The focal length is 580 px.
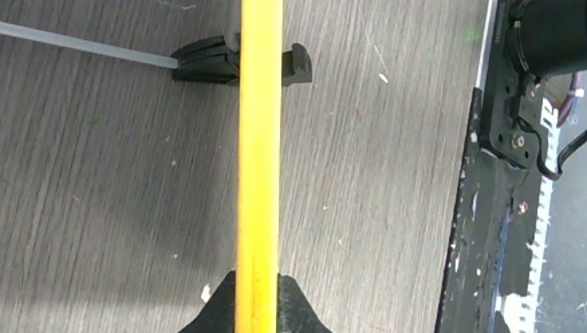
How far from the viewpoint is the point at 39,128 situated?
238mm

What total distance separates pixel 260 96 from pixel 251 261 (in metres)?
0.024

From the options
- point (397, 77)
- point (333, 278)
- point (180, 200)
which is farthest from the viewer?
point (397, 77)

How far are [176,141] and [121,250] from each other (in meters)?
0.059

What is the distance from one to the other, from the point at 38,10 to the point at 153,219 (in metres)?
0.102

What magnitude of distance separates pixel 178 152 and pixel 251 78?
0.655ft

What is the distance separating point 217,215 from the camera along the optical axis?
293 millimetres

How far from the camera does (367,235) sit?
1.196ft

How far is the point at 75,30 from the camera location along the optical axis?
251 mm

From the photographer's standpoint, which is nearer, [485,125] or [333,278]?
[333,278]

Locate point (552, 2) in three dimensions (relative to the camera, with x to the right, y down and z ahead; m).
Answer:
(0.192, -0.121, 0.450)

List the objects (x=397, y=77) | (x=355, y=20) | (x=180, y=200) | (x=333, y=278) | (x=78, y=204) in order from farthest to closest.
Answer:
1. (x=397, y=77)
2. (x=355, y=20)
3. (x=333, y=278)
4. (x=180, y=200)
5. (x=78, y=204)

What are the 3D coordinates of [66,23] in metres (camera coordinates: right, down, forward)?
(-0.098, -0.061, 0.249)

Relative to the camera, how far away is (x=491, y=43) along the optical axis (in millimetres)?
469

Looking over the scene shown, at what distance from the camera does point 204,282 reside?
0.932ft

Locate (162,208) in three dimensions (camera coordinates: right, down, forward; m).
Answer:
(-0.062, 0.020, 0.272)

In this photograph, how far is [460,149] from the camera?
43.4 centimetres

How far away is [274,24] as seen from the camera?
89mm

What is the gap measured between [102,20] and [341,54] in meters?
0.150

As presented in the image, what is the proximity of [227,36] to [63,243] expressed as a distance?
0.130 metres

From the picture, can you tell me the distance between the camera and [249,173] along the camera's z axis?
0.086 m

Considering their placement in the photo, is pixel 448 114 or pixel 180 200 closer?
pixel 180 200
